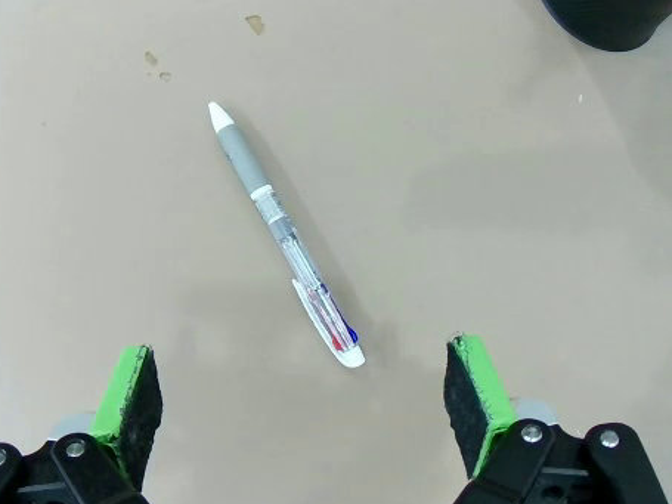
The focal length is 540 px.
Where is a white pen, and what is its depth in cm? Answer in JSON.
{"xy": [282, 234], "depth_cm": 24.2}
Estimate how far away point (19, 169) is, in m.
0.274
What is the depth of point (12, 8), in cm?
28.9
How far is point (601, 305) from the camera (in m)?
0.225
